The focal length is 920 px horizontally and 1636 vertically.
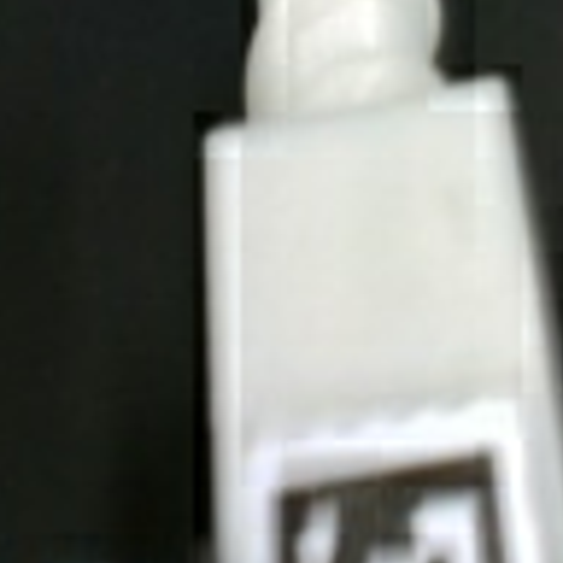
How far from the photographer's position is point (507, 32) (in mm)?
128

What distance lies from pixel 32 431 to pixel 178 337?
0.73 inches

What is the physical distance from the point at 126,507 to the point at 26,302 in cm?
2.2

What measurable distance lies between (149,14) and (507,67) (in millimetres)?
52

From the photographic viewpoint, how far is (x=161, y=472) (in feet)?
0.37

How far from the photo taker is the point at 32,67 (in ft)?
0.44

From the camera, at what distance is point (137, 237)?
12.3 cm

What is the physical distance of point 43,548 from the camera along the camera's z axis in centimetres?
11.2

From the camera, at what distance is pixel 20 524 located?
0.370ft

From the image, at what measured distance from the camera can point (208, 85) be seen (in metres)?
0.13

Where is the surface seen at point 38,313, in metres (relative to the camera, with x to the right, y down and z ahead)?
(-0.031, 0.002, 0.121)

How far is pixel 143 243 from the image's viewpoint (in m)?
0.12

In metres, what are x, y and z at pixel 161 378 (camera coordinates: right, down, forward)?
(-0.015, 0.007, 0.117)

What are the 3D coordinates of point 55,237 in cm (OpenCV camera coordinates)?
(-3.0, -0.3, 12.4)

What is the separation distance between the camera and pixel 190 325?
119mm

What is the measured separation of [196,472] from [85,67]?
0.04 metres
